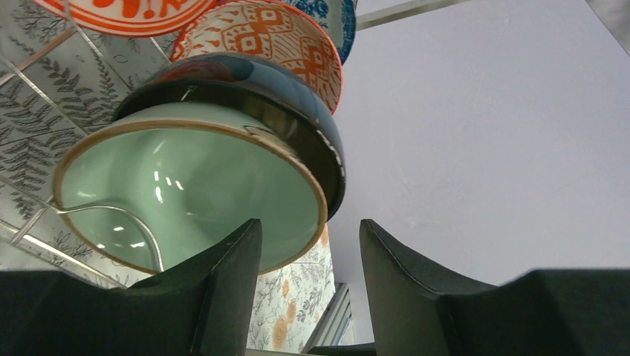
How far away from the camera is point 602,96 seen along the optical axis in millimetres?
487

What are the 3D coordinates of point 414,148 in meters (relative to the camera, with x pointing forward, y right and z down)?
(0.590, 0.182, -0.061)

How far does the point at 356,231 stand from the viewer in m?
0.659

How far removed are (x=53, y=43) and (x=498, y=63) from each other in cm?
57.7

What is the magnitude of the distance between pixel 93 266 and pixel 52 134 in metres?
0.082

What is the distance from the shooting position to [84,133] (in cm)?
19.6

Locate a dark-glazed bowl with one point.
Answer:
(297, 119)

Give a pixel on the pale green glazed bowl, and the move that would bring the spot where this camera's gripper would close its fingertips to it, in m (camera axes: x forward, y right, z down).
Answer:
(186, 193), offset (0.032, -0.072, -0.012)

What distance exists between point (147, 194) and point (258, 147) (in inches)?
2.89

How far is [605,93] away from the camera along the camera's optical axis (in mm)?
485

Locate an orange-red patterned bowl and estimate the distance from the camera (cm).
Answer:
(268,38), 24.3 cm

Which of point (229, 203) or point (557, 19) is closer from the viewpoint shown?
point (229, 203)

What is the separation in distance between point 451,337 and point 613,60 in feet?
2.063

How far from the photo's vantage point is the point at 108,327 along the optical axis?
42 mm

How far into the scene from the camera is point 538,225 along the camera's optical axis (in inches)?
21.71

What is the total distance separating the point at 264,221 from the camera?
18.2 cm

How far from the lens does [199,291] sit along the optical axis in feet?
0.218

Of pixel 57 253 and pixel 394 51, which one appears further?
pixel 394 51

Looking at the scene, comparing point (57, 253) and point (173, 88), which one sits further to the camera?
point (57, 253)

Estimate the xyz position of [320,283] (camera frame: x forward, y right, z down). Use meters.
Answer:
(0.556, 0.007, 0.178)
